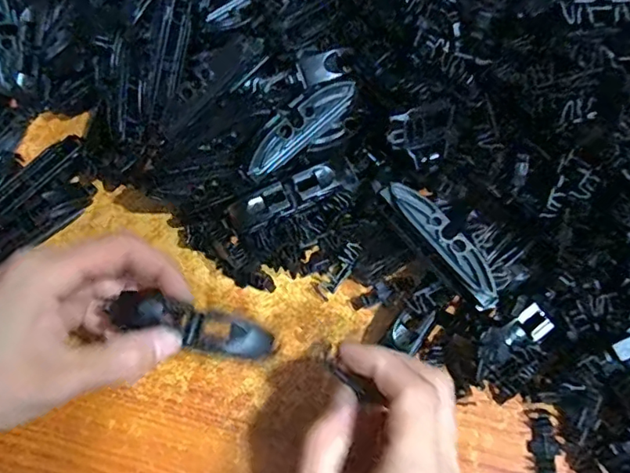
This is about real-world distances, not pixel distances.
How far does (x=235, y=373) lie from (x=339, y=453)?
0.291ft

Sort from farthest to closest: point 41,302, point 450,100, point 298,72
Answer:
point 298,72 > point 450,100 > point 41,302

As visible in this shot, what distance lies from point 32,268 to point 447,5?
0.222m

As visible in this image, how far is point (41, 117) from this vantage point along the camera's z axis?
0.360 meters

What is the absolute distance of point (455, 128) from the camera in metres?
0.269

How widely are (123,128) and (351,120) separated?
142mm

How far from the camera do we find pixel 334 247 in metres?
0.302

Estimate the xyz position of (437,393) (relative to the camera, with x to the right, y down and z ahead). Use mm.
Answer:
(48, 61, 214)

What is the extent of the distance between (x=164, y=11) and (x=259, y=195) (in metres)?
0.122

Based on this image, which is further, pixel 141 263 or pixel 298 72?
pixel 298 72

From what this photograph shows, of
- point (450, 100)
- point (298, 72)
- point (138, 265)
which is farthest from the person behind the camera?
point (298, 72)

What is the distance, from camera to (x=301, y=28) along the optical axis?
0.305 metres

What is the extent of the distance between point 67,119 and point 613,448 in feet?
1.218

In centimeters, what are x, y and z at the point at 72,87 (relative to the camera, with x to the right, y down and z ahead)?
(-16.3, -10.0, 35.6)

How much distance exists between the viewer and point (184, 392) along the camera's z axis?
28.2 centimetres

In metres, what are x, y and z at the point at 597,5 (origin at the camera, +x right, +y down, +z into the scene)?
(0.118, -0.097, 0.232)

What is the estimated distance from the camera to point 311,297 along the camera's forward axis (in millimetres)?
304

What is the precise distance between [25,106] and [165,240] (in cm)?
13.9

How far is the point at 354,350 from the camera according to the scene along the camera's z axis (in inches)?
8.94

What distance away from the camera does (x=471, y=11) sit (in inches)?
10.34

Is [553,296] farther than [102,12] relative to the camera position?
No

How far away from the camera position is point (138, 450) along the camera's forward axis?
26.9 cm

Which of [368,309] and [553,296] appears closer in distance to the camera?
[553,296]
